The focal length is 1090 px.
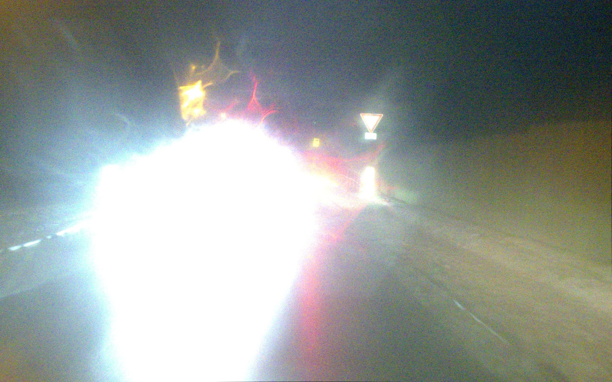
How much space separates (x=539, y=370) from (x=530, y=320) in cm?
238

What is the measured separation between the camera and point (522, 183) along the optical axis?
69.9 feet

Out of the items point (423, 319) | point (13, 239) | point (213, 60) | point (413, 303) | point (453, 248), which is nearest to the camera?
point (423, 319)

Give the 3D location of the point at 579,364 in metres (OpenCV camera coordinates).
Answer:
(2.00, 1.28, 7.92)

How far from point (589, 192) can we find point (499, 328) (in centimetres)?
697

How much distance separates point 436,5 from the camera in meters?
51.7

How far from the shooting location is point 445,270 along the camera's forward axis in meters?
14.8

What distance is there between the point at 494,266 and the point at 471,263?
90 cm

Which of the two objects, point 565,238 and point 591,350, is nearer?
point 591,350

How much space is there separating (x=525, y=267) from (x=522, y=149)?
6.09 metres

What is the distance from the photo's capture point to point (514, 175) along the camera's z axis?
21.9 m

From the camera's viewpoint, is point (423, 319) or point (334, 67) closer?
point (423, 319)

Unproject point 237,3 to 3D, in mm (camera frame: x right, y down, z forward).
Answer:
(-4100, -11266, 67433)

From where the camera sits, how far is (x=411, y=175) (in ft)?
132

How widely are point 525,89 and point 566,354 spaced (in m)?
29.8

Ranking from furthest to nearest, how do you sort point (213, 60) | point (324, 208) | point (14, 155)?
1. point (213, 60)
2. point (14, 155)
3. point (324, 208)

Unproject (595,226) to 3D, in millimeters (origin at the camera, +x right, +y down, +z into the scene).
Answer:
(4278, 569, 16025)

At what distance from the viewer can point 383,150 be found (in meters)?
40.4

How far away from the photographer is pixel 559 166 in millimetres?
18192

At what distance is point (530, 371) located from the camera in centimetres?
792

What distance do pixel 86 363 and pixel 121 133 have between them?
1277 inches

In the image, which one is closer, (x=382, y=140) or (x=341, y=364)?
(x=341, y=364)

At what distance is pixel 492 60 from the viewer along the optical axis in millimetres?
49656
